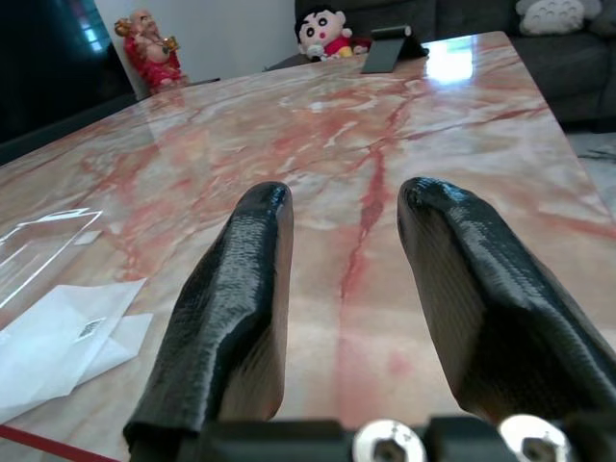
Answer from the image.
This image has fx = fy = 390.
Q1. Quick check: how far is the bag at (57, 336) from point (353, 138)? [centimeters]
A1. 31.2 cm.

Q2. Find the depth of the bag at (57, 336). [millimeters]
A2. 240 mm.

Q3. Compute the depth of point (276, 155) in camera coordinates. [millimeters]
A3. 421 mm.

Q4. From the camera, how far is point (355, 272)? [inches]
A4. 8.9 in.

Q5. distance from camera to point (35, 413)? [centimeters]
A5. 19.4 cm.

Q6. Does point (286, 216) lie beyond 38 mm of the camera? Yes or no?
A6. Yes.

